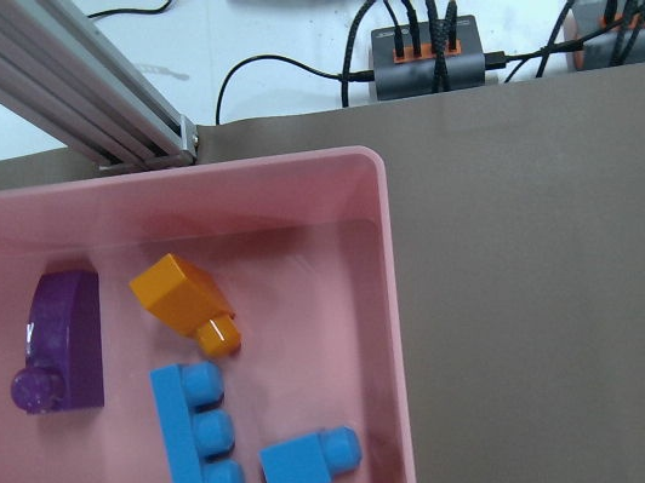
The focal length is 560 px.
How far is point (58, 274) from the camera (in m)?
0.384
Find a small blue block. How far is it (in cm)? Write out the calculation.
Location: (301, 465)
Edges: (265, 476), (359, 447)
Size in pixels = sqrt((359 - 265)**2 + (476 - 447)**2) = 98 px
True size ~ 5.9 cm
Distance = focal length * true size / size in pixels = 560 * 5.9 / 98 = 33.7 cm
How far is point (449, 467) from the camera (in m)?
0.357
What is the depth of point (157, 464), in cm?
38.0
